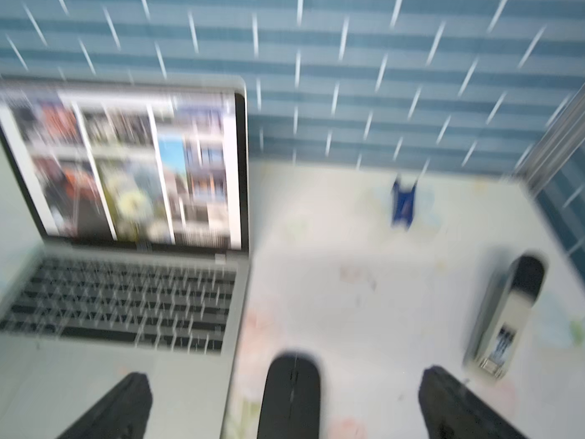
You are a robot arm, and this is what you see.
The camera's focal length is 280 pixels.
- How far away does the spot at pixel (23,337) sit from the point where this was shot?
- 31.7 centimeters
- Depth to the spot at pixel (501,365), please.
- 30.5 centimeters
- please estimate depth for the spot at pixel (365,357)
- 33.4 centimeters
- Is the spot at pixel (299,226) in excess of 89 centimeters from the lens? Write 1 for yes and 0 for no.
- 0
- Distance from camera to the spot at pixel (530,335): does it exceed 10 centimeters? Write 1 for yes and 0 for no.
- 1
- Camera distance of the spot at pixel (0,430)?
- 26.4 centimeters
